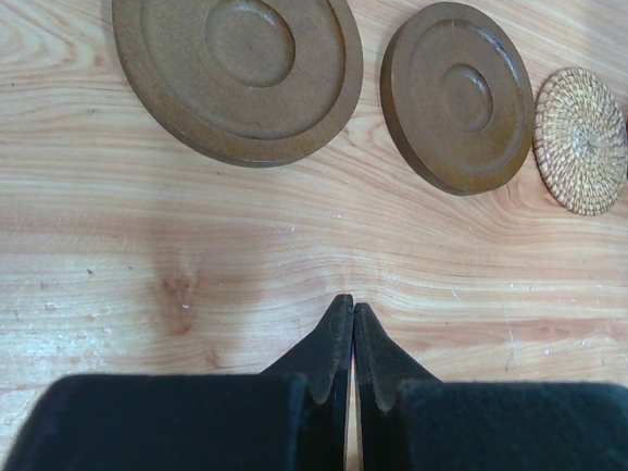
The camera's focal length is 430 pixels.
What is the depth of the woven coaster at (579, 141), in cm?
31.0
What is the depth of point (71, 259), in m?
0.160
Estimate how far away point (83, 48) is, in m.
0.164
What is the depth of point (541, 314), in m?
0.284
